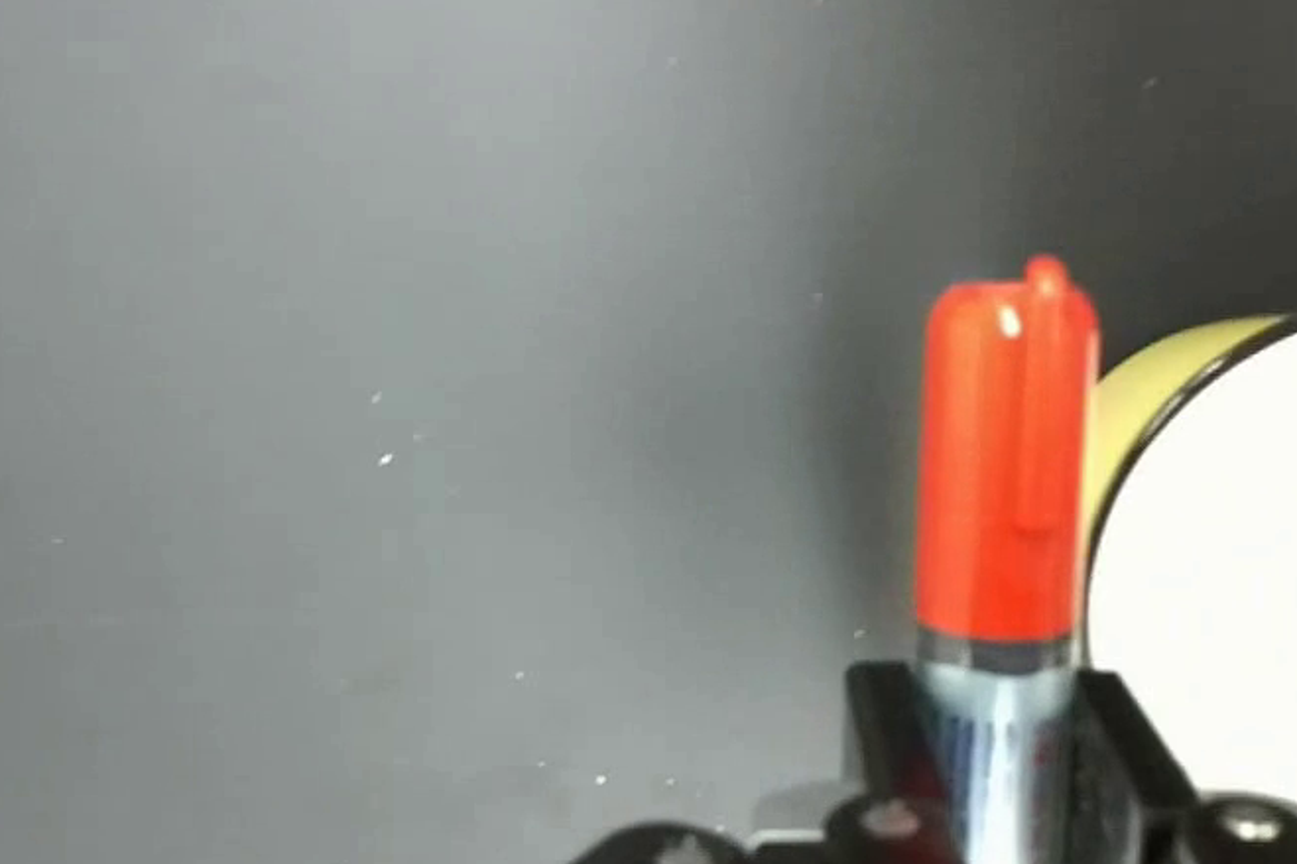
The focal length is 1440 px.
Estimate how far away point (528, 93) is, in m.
0.295
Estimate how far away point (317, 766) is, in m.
0.327
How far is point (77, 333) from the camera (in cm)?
30.8
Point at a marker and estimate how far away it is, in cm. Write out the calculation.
Pixel: (1012, 329)
Opposite edges: (919, 616), (1078, 624)
Apparent size = sqrt((1078 - 919)**2 + (624 - 616)**2) = 159 px
Actual size ~ 1.7 cm
Distance from the camera = focal length * actual size / apparent size = 1440 * 1.7 / 159 = 15.4 cm
